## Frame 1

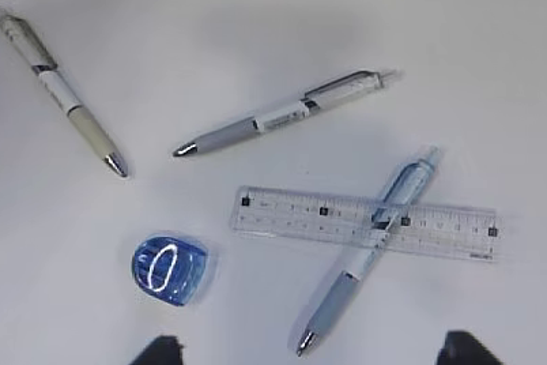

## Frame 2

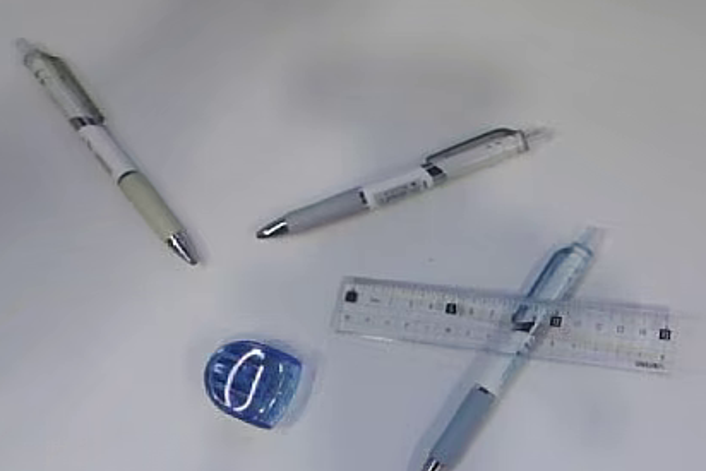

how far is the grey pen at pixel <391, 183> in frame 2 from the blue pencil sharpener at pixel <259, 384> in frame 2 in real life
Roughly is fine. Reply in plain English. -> The blue pencil sharpener at pixel <259, 384> in frame 2 and the grey pen at pixel <391, 183> in frame 2 are 114 millimeters apart.
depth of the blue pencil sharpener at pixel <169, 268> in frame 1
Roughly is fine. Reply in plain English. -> From the lens, the blue pencil sharpener at pixel <169, 268> in frame 1 is about 391 millimeters away.
